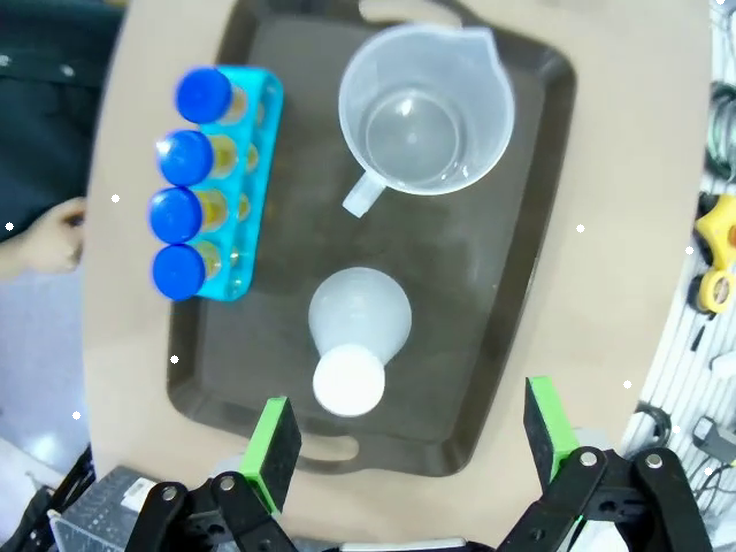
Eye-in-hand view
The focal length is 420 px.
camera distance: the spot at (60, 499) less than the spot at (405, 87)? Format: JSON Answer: {"estimate": false}
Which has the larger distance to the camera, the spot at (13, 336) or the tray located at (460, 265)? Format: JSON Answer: {"estimate": "spot at (13, 336)"}
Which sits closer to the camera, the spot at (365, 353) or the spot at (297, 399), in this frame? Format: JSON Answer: {"estimate": "spot at (365, 353)"}
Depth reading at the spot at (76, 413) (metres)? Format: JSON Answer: {"estimate_m": 1.422}
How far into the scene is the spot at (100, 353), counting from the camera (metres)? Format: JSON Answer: {"estimate_m": 0.376}
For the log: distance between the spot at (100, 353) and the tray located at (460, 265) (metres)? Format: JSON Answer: {"estimate_m": 0.375}
